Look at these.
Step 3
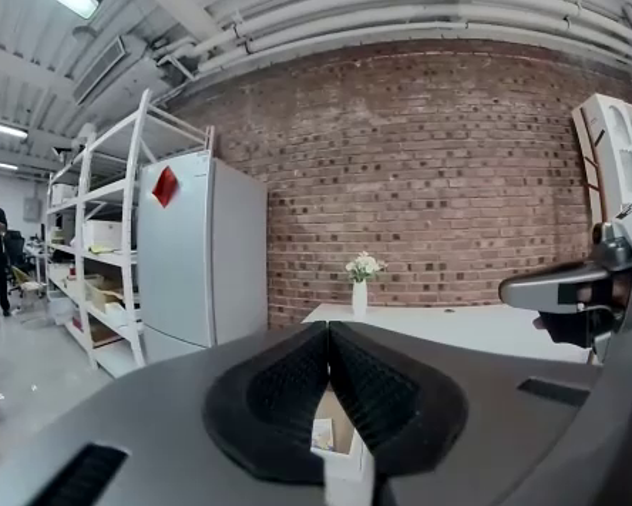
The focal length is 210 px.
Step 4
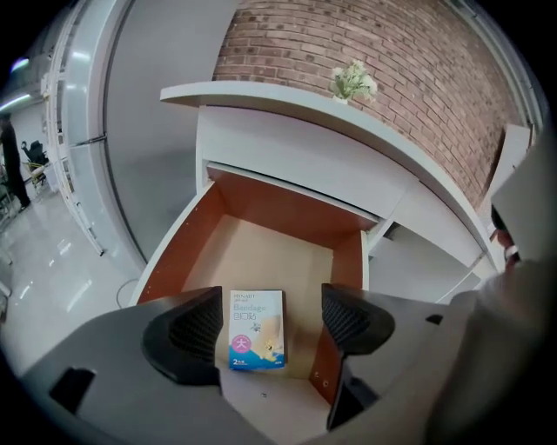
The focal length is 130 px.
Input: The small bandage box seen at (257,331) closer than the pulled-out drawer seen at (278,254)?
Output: yes
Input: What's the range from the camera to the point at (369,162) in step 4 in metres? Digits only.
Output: 0.13
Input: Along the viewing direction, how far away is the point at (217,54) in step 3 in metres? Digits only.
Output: 1.21
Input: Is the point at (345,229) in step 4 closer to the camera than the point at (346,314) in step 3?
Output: yes
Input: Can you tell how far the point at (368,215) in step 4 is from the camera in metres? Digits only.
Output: 0.18
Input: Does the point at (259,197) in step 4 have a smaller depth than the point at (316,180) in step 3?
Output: yes
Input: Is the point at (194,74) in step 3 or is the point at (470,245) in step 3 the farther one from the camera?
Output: point at (194,74) in step 3
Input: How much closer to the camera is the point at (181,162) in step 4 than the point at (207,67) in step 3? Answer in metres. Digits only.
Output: 0.72
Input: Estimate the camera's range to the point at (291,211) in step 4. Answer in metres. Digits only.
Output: 0.23
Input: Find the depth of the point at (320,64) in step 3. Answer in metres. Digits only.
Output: 1.21
